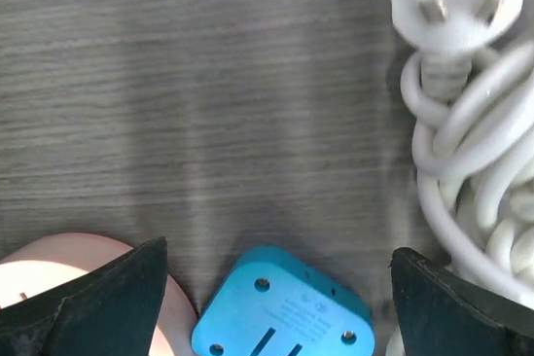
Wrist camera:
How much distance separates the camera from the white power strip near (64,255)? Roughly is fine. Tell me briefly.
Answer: Somewhere near 16 centimeters.
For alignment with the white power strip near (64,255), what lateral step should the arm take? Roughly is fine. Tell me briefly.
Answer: About 8 centimeters left.
